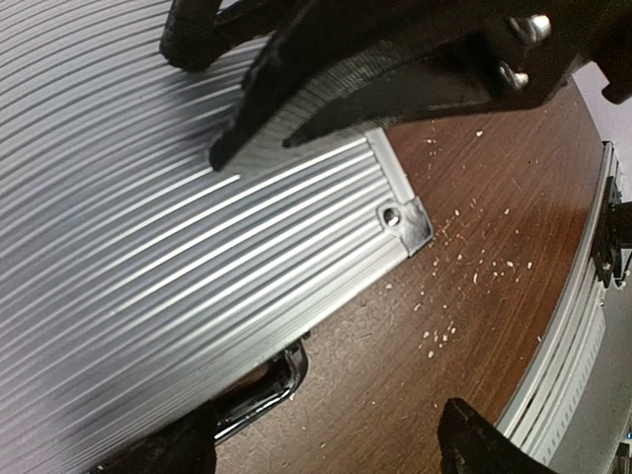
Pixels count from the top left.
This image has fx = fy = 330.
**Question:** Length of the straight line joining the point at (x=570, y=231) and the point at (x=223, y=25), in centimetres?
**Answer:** ~37.1 centimetres

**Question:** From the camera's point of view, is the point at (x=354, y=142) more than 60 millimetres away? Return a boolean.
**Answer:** true

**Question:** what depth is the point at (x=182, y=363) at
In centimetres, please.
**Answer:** ~7.1 centimetres

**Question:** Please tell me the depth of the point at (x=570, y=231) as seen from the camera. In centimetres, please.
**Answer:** ~29.4 centimetres

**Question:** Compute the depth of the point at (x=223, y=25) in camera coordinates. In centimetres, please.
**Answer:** ~6.8 centimetres

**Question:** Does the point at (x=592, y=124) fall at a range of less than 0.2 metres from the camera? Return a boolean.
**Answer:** false

